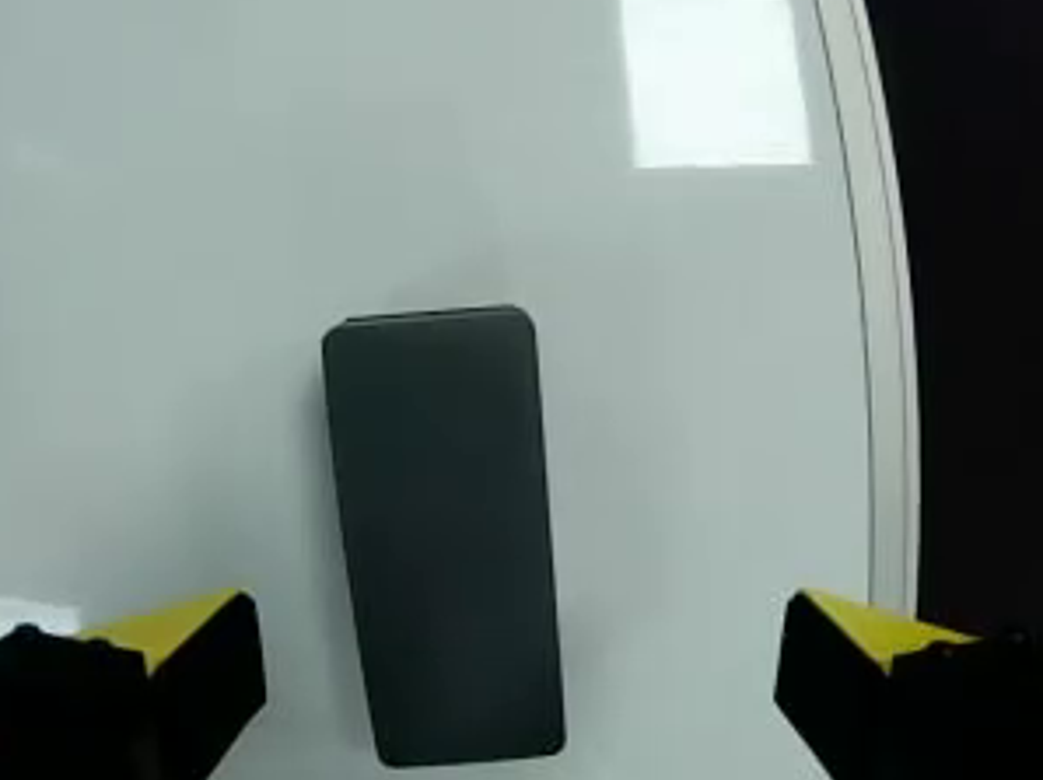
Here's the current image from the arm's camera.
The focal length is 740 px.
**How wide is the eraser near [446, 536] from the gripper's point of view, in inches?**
About 1.8 inches, judging by the image.

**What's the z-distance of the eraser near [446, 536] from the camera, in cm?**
15.9 centimetres or so.

